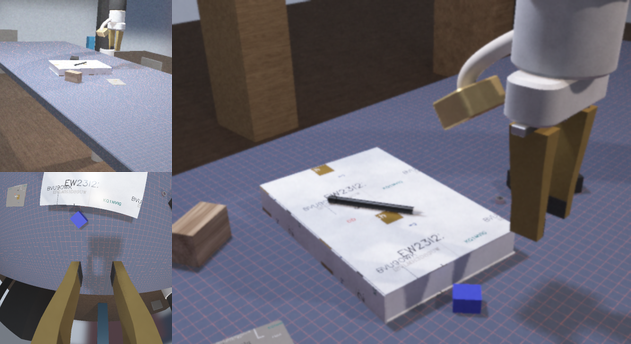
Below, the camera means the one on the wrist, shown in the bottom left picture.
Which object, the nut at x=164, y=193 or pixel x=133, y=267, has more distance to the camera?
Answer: It's pixel x=133, y=267.
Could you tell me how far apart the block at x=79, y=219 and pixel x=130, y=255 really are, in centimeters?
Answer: They're about 13.1 centimeters apart.
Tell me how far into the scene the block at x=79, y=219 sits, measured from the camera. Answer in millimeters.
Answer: It's roughly 127 millimeters from the lens.
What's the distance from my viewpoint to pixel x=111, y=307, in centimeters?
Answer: Roughly 199.6 centimeters from the viewpoint.
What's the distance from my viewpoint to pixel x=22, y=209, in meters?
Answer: Estimated at 0.133 meters.
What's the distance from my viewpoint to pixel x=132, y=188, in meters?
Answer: I'd estimate 0.073 meters.
